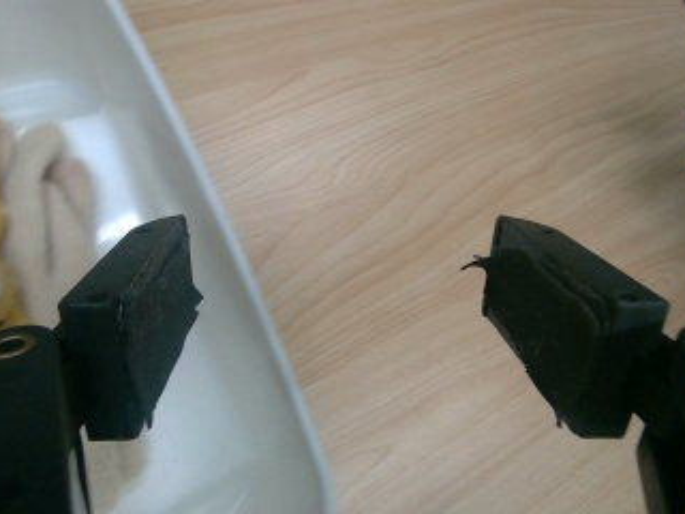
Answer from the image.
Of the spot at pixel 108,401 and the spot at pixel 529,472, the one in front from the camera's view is the spot at pixel 108,401.
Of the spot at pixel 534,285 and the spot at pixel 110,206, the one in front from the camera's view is the spot at pixel 534,285.
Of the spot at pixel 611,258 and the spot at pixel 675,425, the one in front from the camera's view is the spot at pixel 675,425.
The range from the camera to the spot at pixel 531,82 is 38 centimetres.
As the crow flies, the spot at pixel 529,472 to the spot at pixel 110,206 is 28 centimetres.
